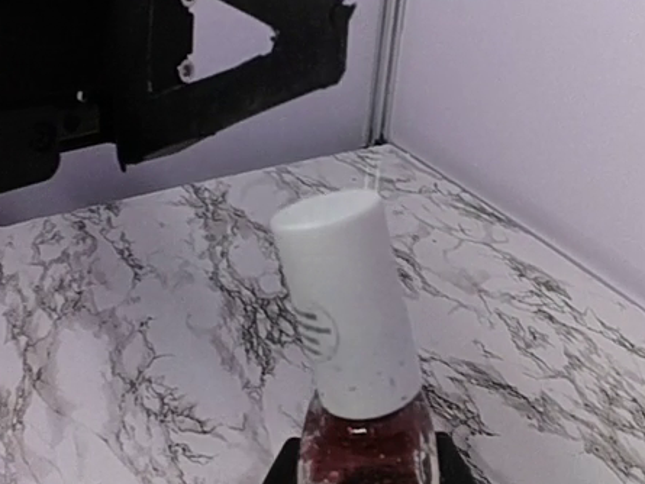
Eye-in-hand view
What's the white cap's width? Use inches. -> 0.6
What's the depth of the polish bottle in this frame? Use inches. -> 2.6
